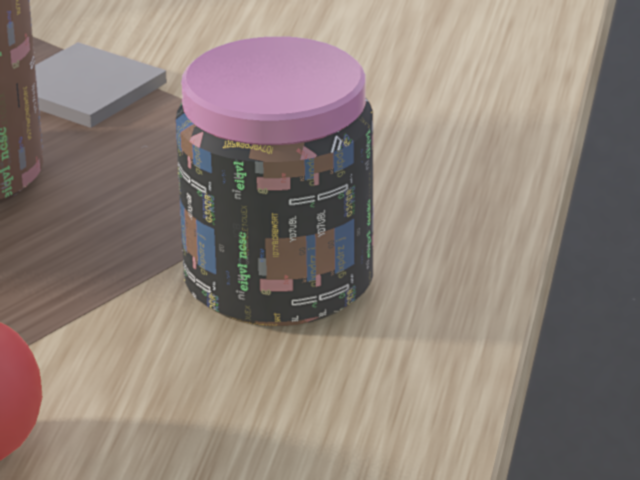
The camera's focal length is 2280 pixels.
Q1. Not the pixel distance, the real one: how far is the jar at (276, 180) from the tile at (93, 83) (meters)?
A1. Roughly 0.264 m

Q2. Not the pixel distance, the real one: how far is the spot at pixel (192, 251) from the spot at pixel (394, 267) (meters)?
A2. Roughly 0.101 m

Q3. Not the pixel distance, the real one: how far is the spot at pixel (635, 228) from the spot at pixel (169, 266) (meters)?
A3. Roughly 1.405 m

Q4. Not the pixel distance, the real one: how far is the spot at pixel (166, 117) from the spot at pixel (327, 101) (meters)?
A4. Roughly 0.234 m

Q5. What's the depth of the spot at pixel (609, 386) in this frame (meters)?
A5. Roughly 2.149 m

